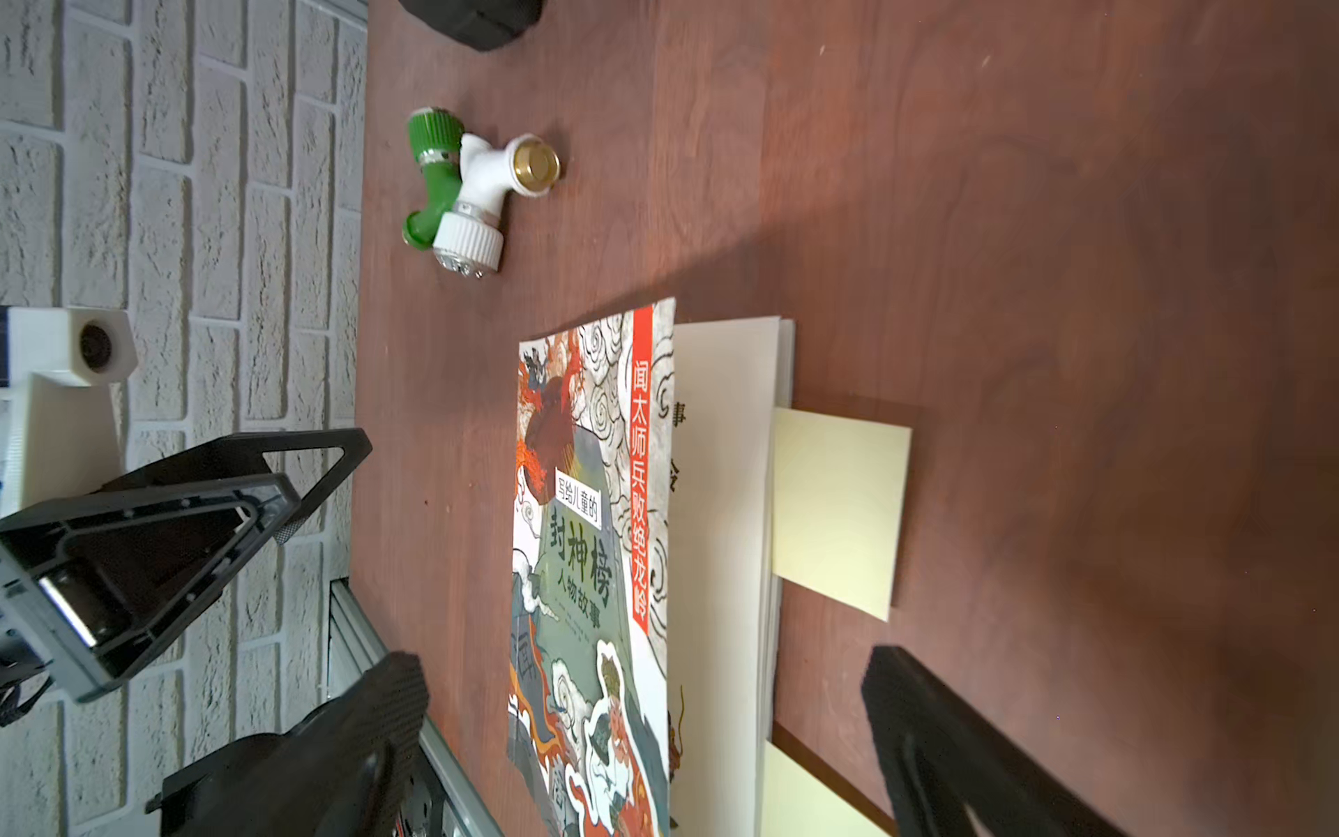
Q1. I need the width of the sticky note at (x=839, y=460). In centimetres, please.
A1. 4 centimetres

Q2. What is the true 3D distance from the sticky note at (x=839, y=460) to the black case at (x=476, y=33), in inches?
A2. 12 inches

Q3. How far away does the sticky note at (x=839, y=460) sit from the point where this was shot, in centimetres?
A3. 14 centimetres

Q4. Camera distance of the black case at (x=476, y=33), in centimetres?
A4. 28 centimetres

